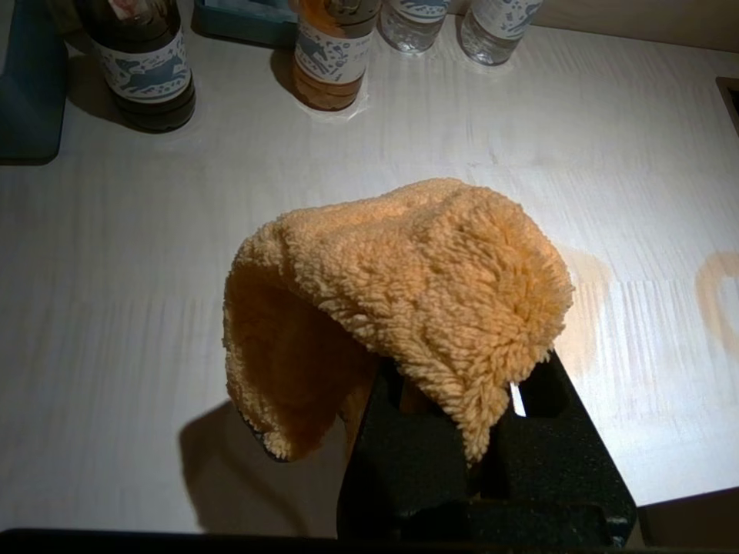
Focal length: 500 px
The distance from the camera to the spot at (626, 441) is 41.7 centimetres.
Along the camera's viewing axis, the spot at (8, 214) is 39.5 centimetres out.
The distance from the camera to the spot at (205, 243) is 41.3 centimetres.
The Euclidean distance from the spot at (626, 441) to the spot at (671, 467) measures 4.9 centimetres.
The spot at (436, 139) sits 49.4 centimetres from the camera.
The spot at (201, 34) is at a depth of 48.6 centimetres.
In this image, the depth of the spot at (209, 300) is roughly 39.7 centimetres.
